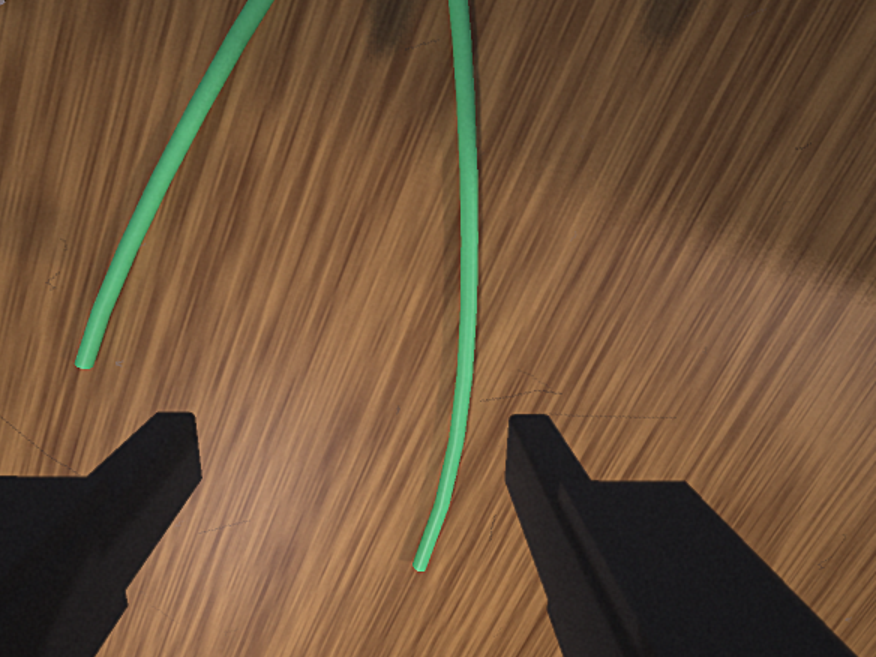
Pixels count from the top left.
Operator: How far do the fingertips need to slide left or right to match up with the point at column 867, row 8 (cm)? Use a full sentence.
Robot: Taken left-right from the claw, the point at column 867, row 8 is located 18.4 cm to the right.
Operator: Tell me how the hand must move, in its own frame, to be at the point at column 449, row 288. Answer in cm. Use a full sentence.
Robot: Getting the fingertips onto the point at column 449, row 288 requires moving 3.1 cm to the right, 1.5 cm up and 9.8 cm forward.
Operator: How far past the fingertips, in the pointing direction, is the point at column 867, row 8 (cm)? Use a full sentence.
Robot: The gripper's remaining advance to be level with the point at column 867, row 8 is 10.4 cm.
